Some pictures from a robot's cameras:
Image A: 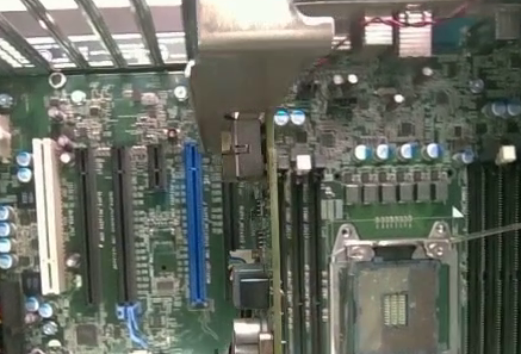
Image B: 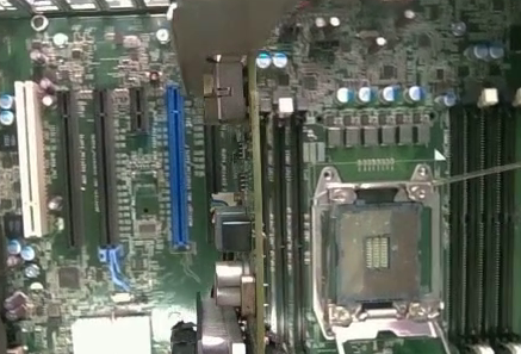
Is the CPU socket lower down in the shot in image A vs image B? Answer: yes
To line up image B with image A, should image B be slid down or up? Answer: down
